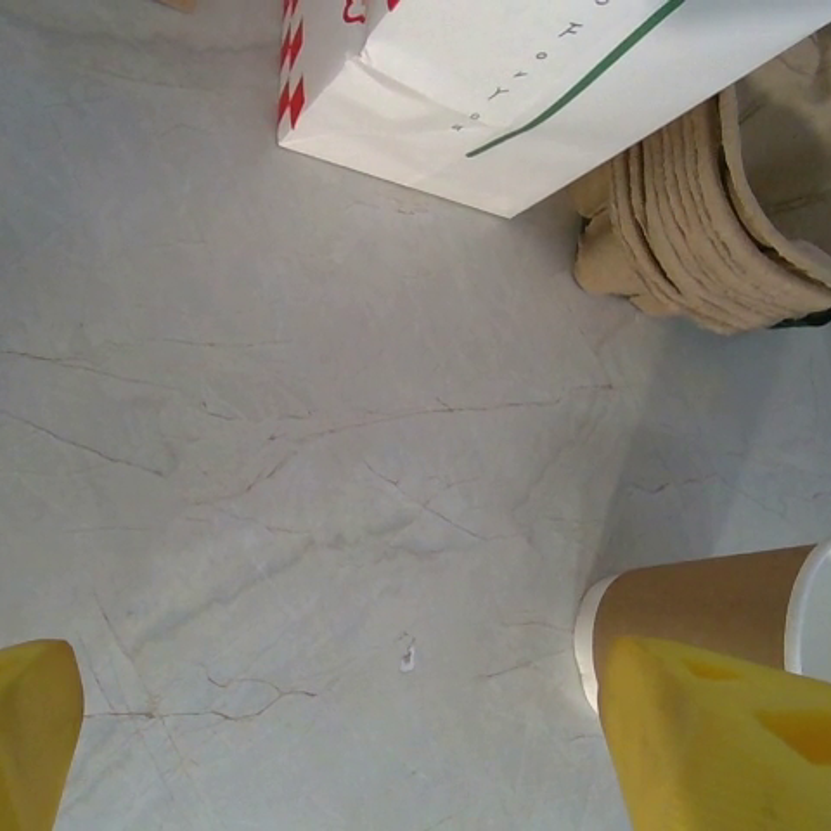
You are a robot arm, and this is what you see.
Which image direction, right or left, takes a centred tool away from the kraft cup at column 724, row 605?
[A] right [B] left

B

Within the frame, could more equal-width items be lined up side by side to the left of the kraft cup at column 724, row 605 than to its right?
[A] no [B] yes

B

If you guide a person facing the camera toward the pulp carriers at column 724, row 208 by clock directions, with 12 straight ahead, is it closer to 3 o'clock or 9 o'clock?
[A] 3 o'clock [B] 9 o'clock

B

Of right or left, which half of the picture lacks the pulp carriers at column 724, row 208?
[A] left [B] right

A

